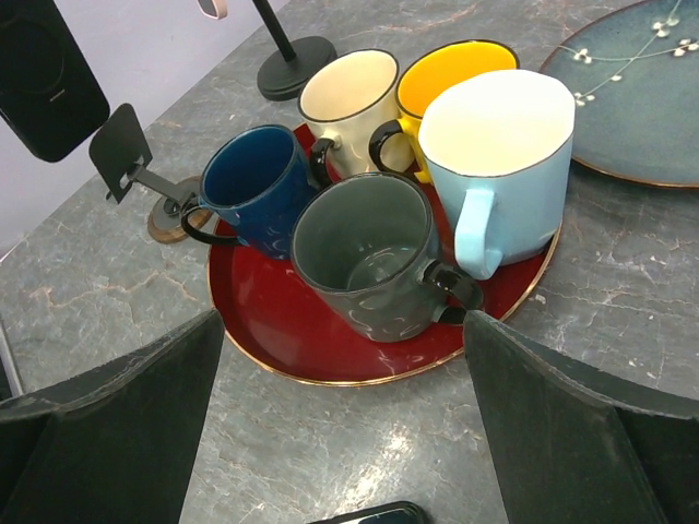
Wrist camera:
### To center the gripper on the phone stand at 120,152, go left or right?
Should be left.

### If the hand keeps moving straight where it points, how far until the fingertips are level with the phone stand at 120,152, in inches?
Looks like 10.1 in.

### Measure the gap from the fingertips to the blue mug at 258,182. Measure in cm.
It's 27.2 cm.

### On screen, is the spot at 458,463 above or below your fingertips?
The spot at 458,463 appears below the fingertips in the image.

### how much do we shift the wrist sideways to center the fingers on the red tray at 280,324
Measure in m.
My estimate is 0.052 m left.

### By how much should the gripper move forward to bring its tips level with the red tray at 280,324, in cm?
It's 10.8 cm.

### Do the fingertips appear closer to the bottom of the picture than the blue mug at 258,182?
Yes.

